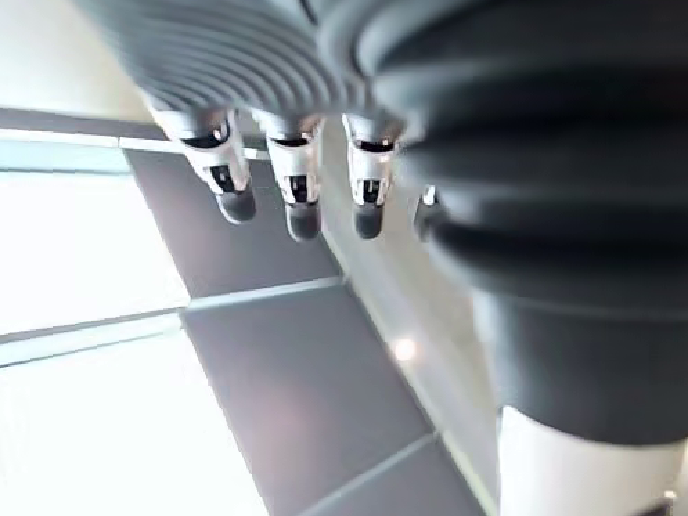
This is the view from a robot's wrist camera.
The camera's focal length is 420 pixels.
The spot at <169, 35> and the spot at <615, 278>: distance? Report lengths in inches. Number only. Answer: 3
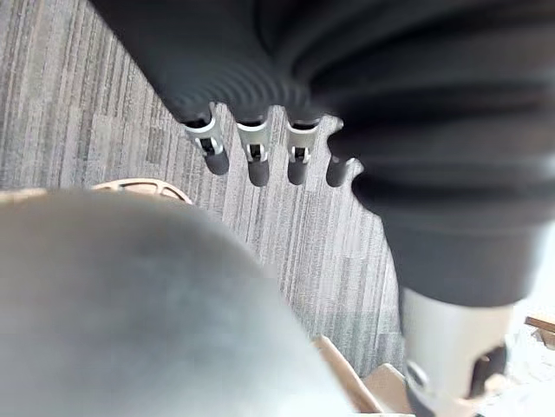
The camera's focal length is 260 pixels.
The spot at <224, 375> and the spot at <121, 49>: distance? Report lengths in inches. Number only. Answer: 28
